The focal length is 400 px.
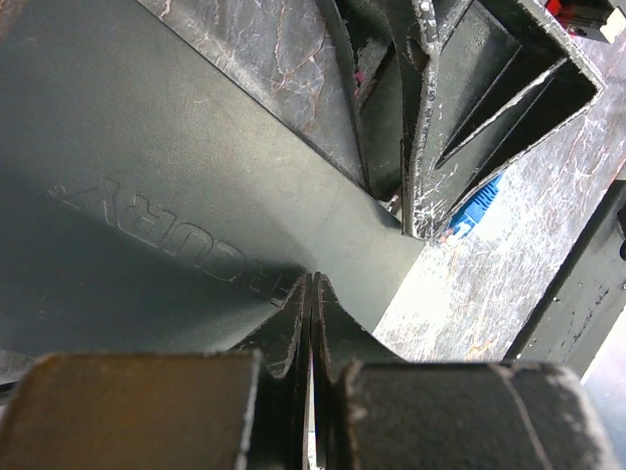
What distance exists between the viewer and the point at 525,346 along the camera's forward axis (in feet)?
0.984

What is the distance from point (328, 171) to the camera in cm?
14.5

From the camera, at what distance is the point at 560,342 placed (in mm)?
322

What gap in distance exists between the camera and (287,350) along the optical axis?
8.1 cm

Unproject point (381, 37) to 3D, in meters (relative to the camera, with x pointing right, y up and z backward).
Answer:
(0.026, 0.074, -0.148)

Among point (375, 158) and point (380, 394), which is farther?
point (375, 158)

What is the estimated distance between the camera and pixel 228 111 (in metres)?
0.122

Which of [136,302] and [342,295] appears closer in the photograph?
[136,302]

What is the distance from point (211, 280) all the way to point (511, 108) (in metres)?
0.115

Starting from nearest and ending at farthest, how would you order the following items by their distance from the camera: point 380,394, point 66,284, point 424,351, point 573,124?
point 380,394 → point 66,284 → point 424,351 → point 573,124

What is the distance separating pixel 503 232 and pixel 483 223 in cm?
2.4

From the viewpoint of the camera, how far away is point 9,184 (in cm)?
10.0

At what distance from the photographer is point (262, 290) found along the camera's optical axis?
5.68 inches

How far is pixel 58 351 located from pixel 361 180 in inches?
5.28

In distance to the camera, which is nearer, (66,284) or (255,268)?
(66,284)

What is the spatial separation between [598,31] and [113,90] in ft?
0.464

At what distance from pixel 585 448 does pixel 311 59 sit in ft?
0.512

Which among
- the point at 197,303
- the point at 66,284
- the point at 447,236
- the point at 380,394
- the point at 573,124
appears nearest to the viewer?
the point at 380,394

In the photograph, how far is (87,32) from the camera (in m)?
0.100

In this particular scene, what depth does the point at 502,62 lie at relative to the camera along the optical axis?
11.9 centimetres

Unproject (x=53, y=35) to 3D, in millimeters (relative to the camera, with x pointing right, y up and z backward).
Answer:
(-64, 49, -97)

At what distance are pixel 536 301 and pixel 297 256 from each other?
231 millimetres

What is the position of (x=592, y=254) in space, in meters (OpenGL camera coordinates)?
(0.227, -0.016, -0.316)
